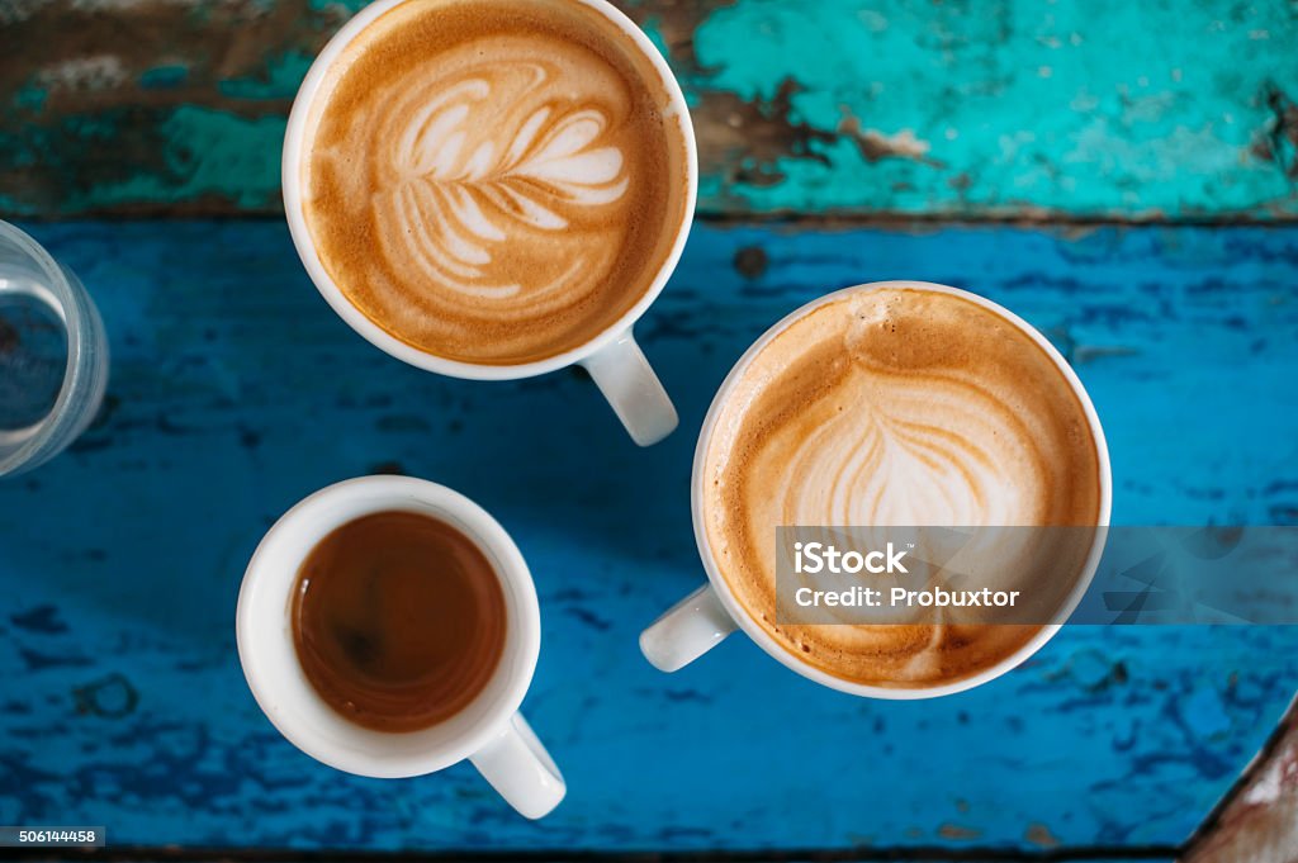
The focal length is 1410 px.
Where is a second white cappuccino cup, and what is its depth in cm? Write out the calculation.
Pixel: (730, 612)
Edge pixels: (640, 644), (1092, 411)
Span in the image = sqrt((1092 - 640)**2 + (644 - 411)**2) = 509 px
Actual span ~ 11.5 cm
Depth = focal length * actual span / span in the image = 1410 * 11.5 / 509 = 31.9 cm
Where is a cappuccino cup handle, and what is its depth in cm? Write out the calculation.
Pixel: (633, 389)
Edge pixels: (606, 345), (662, 437)
Span in the image = sqrt((662 - 606)**2 + (437 - 345)**2) = 108 px
Actual span ~ 2.5 cm
Depth = focal length * actual span / span in the image = 1410 * 2.5 / 108 = 32.6 cm
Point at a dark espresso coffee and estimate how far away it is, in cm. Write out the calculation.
Pixel: (398, 621)
Edge pixels: (375, 515), (420, 726)
Span in the image = sqrt((420 - 375)**2 + (726 - 515)**2) = 216 px
Actual span ~ 5.4 cm
Depth = focal length * actual span / span in the image = 1410 * 5.4 / 216 = 35.3 cm
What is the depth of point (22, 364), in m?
0.37
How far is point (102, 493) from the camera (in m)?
0.36
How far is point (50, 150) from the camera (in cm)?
36.0
